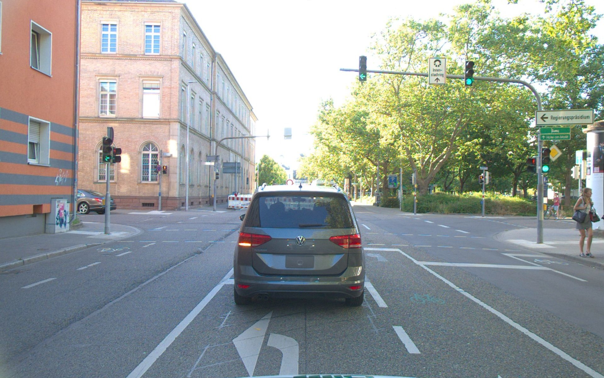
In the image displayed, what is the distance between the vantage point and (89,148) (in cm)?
3510

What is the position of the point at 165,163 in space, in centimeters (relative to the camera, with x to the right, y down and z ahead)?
(-978, -148, 3513)

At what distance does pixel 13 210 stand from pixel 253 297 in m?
11.3

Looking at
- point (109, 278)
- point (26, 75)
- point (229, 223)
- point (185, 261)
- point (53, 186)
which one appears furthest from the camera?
point (229, 223)

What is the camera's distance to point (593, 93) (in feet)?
125

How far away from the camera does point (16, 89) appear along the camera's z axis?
14.4 metres

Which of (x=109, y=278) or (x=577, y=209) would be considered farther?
(x=577, y=209)

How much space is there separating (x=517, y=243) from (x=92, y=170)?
28372 mm

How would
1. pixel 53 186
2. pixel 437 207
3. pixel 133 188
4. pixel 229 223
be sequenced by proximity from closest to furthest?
1. pixel 53 186
2. pixel 229 223
3. pixel 133 188
4. pixel 437 207

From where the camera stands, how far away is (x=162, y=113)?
35.2m

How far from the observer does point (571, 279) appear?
32.8ft

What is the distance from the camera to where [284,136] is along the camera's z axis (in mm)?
38860

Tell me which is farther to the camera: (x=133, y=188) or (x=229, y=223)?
(x=133, y=188)

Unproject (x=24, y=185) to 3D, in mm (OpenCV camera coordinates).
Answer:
(-8257, -19, 14830)

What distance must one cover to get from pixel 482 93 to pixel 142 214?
2723 cm

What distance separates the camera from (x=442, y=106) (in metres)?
36.9

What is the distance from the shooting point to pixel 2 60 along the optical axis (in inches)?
541

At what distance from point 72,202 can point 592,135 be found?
19389 millimetres

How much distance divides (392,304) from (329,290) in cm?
152

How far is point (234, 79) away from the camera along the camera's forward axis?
188 feet

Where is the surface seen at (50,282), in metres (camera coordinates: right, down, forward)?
(-4.33, 1.56, 8.58)

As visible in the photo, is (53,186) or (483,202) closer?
(53,186)

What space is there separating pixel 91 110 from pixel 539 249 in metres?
30.2
